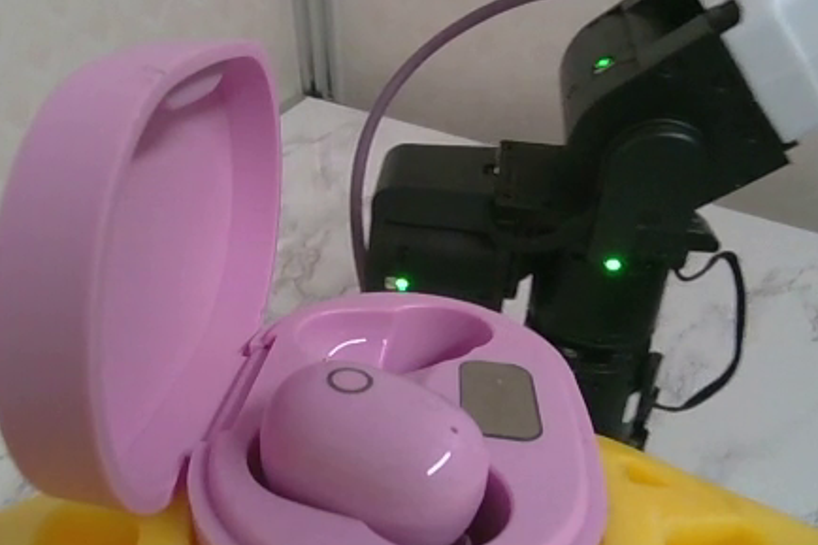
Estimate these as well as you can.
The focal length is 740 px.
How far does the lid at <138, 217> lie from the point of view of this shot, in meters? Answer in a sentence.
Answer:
From the lens, the lid at <138, 217> is about 0.075 meters away.
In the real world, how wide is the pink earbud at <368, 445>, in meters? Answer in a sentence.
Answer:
The span of the pink earbud at <368, 445> from edge to edge is 0.013 meters.
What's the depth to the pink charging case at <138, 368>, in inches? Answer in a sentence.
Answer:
Along the camera's viewing axis, the pink charging case at <138, 368> is 3.0 inches out.
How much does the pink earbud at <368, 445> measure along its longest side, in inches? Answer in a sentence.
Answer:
Judging from the image, the pink earbud at <368, 445> is about 0.8 inches long.
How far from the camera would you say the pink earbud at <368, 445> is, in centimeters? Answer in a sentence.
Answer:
From the lens, the pink earbud at <368, 445> is about 6.1 centimeters away.
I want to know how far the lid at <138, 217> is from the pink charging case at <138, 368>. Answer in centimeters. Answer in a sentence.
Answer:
The distance separating the lid at <138, 217> and the pink charging case at <138, 368> is roughly 1.5 centimeters.
